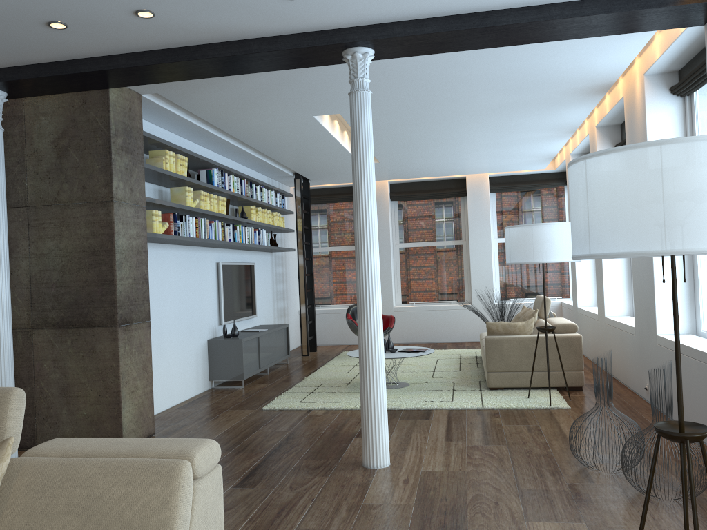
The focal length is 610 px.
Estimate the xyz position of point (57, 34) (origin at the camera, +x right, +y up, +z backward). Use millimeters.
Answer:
(-1942, 1516, -4020)

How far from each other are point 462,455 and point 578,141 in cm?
568

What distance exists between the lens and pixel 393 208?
11.6 m

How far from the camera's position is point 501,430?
5028mm

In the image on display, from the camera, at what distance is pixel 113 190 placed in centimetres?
490

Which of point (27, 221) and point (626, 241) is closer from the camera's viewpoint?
point (626, 241)

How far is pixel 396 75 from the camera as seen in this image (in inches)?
204

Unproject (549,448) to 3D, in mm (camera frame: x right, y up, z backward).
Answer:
(1438, -1342, -4482)

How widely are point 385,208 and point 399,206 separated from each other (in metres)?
0.43

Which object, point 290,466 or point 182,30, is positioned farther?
point 290,466

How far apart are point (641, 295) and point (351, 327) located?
466 cm

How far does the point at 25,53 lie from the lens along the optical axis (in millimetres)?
4327

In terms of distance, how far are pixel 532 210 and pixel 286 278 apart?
15.2 feet

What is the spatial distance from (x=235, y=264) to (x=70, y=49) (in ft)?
14.3

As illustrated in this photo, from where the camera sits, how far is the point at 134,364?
5.09 meters

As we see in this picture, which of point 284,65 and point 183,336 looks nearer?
point 284,65

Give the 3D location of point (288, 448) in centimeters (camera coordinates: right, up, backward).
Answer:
(-50, -143, -478)

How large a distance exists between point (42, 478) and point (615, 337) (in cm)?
624

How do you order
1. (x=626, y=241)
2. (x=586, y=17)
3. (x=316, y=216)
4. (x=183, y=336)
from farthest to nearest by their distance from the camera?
1. (x=316, y=216)
2. (x=183, y=336)
3. (x=586, y=17)
4. (x=626, y=241)

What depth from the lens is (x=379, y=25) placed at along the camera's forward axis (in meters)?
4.08

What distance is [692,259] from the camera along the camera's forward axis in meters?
5.38

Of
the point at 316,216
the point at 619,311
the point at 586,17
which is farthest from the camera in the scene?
the point at 316,216

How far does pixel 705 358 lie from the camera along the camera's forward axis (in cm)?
433
